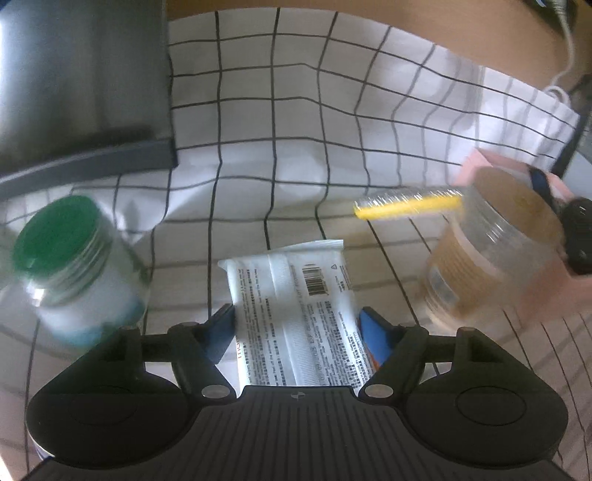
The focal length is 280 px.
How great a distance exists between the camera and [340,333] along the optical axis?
131mm

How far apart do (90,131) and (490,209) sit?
21.8 cm

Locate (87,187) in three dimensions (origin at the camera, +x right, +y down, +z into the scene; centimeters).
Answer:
(-18.2, -5.0, 18.7)

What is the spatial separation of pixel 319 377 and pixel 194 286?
0.112m

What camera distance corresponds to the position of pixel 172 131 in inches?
4.94

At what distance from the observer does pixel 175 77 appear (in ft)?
0.659

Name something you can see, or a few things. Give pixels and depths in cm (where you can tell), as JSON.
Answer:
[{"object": "pink box", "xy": [548, 292]}, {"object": "yellow sponge", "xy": [407, 202], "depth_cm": 17.3}, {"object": "clear jar", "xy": [492, 259]}, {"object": "white wipes packet", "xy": [296, 315], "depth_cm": 13.7}, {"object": "green-lidded jar", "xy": [74, 274], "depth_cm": 10.3}]

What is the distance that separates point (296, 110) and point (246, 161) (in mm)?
63

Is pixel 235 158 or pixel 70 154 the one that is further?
pixel 235 158

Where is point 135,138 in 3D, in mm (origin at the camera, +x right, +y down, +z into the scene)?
(-86, -56, 121)

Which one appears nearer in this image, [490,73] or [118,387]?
[118,387]

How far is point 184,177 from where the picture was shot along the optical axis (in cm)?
22.2

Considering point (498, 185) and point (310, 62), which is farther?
point (310, 62)

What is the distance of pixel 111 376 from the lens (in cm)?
6.1

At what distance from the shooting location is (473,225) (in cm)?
13.1

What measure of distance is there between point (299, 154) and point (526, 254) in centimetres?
18.3

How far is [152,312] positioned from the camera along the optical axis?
0.170 meters

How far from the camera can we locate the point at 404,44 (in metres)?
0.187
